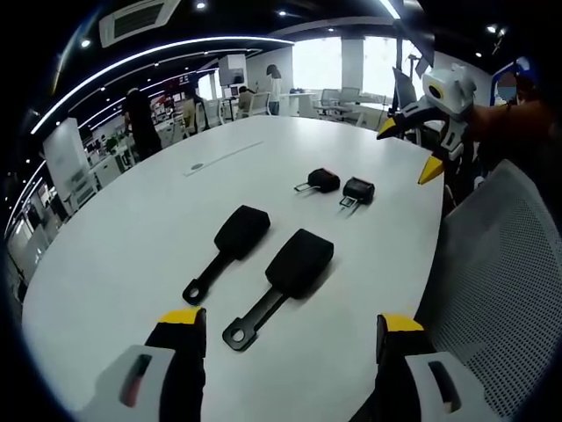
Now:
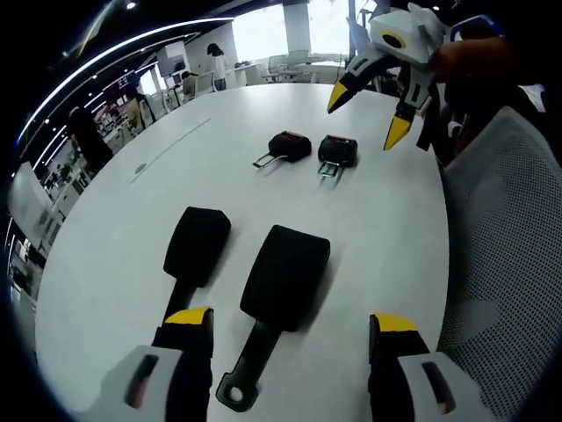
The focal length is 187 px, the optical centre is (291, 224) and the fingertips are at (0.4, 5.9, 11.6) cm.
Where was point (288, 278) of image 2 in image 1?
[301, 260]
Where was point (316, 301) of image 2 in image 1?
[316, 283]
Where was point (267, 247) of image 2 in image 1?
[291, 241]
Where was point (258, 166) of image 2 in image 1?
[297, 190]
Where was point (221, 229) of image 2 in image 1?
[263, 225]
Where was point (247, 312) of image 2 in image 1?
[268, 278]
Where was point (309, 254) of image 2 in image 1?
[318, 249]
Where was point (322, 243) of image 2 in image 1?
[328, 245]
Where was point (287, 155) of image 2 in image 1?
[320, 186]
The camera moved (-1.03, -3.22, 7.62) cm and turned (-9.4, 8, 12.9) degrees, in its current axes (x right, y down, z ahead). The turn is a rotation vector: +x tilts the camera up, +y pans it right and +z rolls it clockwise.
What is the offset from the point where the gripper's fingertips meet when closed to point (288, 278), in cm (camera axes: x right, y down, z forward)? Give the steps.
Match in image 1: (301, 260)
Lens distortion: small
Corrected for the turn = (301, 260) rotated by (9.4, -8, -12.9) degrees = (279, 229)
Parallax in y = 229 - 278 = -49 px
Pixels from centre = 229 - 224 = 5 px
Depth = (focal length * move down - pixels from centre * move ahead) / parallax = (187 * (-3.22) - 5 * 7.62) / (-49) = (-602.14 - 38.1) / (-49) = -640.24 / (-49) = 13.1 cm
Right of the camera = (x - centre x) * depth / focal length = (288 - 291) * 13.1 / 187 = -0.2 cm
Down from the camera = (y - centre y) * depth / focal length = (278 - 224) * 13.1 / 187 = 3.8 cm
From the fingertips = (right, down, depth) - fingertips = (-0.2, 3.8, 13.1) - (0.4, 5.9, 11.6) = (-0.6, -2.1, 1.5) cm
Would the fingertips close on that exact spot? no
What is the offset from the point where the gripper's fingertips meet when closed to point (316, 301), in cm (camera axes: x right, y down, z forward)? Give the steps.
Match in image 1: (316, 283)
Lens distortion: small
Corrected for the turn = (316, 283) rotated by (9.4, -8, -12.9) degrees = (298, 247)
Parallax in y = 247 - 301 = -54 px
Pixels from centre = 247 - 224 = 23 px
Depth = (focal length * move down - pixels from centre * move ahead) / parallax = (187 * (-3.22) - 23 * 7.62) / (-54) = (-602.14 - 175.26) / (-54) = -777.4 / (-54) = 14.4 cm
Right of the camera ≈ 2.0 cm
Down from the camera ≈ 6.3 cm
From the fingertips = (right, down, depth) - fingertips = (2.0, 6.3, 14.4) - (0.4, 5.9, 11.6) = (1.6, 0.4, 2.8) cm
Would the fingertips close on that exact spot? no
